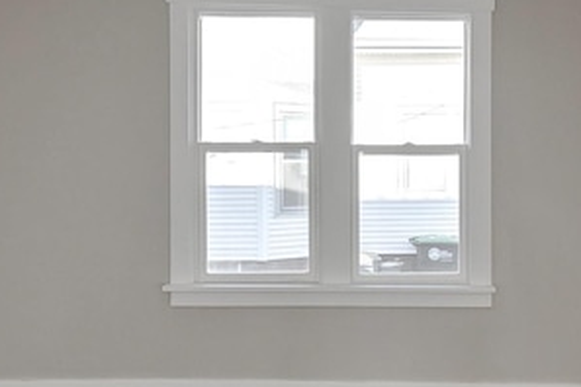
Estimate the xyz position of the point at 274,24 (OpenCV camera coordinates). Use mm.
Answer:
(-85, -969, 3990)

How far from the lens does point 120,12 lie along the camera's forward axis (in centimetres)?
398

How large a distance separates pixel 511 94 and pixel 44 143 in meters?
2.63

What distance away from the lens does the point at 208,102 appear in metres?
4.02

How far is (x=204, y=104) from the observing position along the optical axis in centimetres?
402

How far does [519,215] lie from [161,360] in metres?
2.17

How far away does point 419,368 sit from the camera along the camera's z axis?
3.97 meters

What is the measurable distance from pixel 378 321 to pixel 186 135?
1497mm

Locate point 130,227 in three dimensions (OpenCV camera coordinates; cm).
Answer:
(-88, 18, 403)

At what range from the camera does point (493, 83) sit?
12.8 feet

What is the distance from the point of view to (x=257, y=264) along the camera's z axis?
4.03 metres

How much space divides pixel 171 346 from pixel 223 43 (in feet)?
5.66

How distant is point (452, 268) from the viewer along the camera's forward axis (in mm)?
3995

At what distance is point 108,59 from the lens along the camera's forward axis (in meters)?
3.99

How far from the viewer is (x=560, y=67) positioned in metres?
3.87

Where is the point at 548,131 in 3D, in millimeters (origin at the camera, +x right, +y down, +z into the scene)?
(1474, -352, 3893)

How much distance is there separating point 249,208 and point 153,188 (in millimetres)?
541

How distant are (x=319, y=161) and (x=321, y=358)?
111 centimetres
